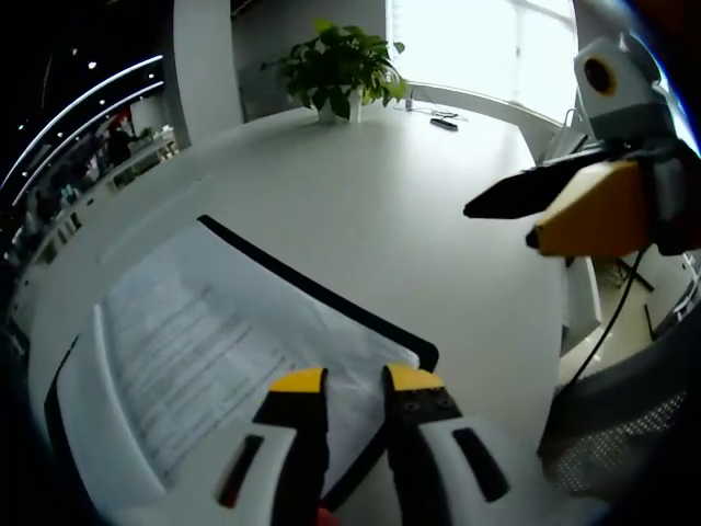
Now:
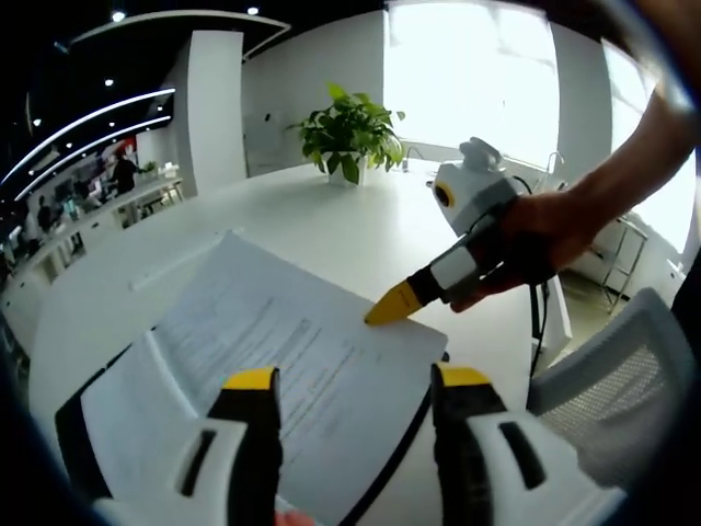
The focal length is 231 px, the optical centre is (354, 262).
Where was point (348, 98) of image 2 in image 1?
[337, 30]
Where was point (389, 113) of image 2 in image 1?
[385, 43]
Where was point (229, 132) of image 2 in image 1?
[222, 86]
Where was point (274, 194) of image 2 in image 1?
[256, 137]
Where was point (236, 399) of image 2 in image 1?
on the gripper
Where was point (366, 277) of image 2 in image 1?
[336, 222]
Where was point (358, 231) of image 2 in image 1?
[340, 167]
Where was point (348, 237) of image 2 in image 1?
[326, 173]
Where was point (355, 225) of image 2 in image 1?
[337, 160]
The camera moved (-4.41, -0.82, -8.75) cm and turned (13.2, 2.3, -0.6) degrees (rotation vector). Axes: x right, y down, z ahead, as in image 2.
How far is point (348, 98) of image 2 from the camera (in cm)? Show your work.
Same point in image 1: (337, 30)
Lens distortion: too large to triangulate
Depth ~ 64.4 cm
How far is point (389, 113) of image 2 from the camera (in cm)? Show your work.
Same point in image 1: (385, 43)
Lens distortion: too large to triangulate
Depth ~ 66.0 cm
